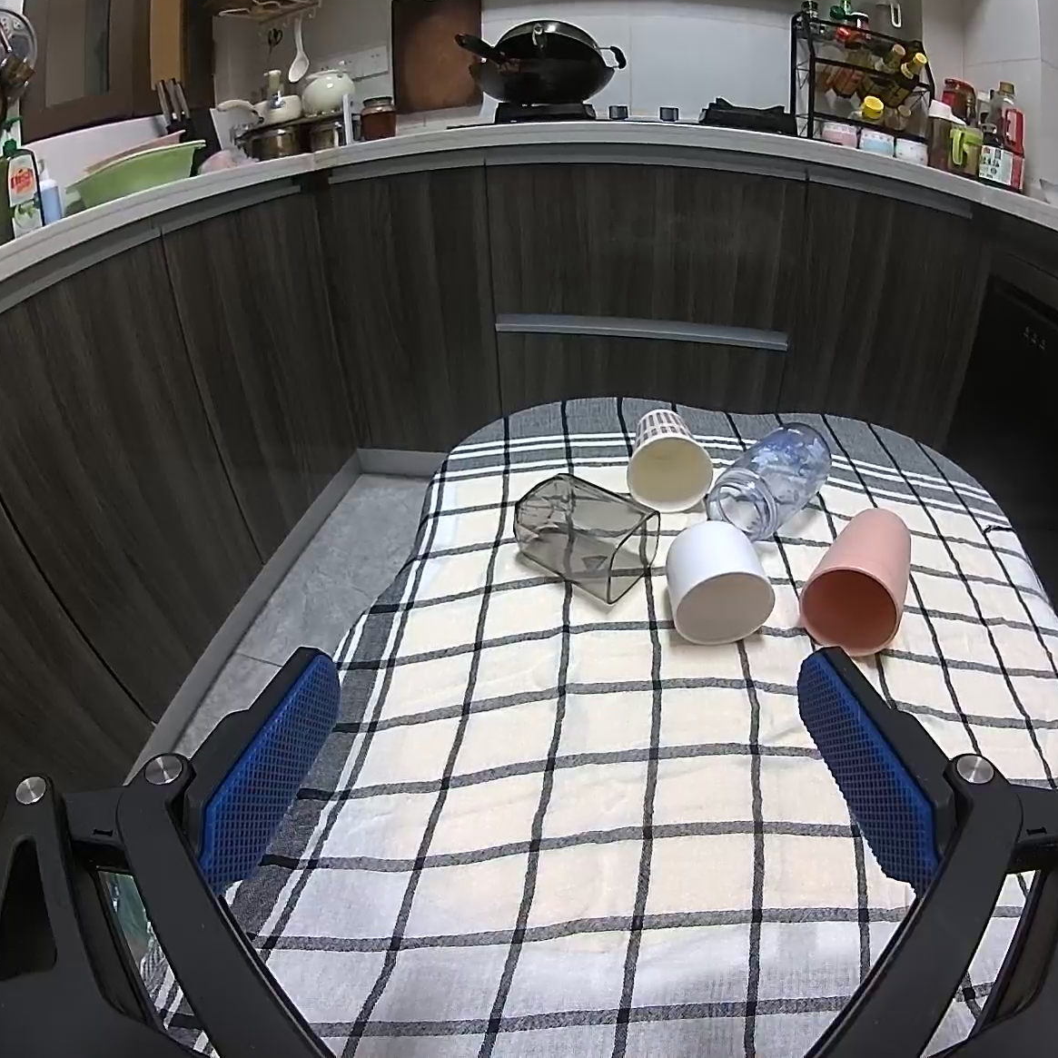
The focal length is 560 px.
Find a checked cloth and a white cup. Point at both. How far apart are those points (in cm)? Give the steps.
Checked cloth: pixel (562, 825), depth ≈ 25.8 cm
White cup: pixel (718, 588), depth ≈ 33.4 cm
Offset in the image plane ≈ 15.1 cm
Depth offset = 33.4 − 25.8 = 7.6 cm
Total distance = √(offset in the image plane² + depth offset²) = √(15.1² + 7.6²) = 16.9 cm
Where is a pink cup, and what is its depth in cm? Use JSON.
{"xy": [855, 597], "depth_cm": 35.9}
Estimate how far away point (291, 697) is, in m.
0.09
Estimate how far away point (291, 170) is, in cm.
84.2
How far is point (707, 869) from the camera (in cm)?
23.3
